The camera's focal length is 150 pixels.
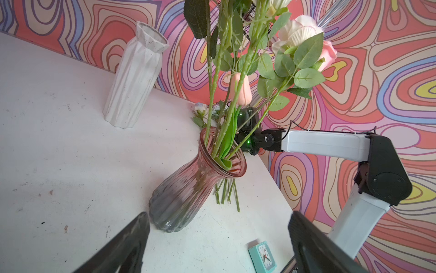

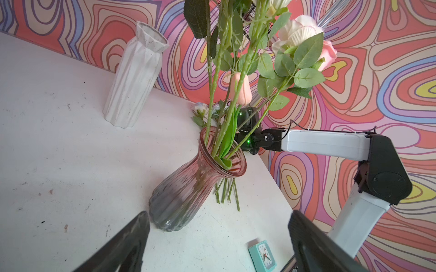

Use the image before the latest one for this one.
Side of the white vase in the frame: left.
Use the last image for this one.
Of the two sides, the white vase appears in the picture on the left.
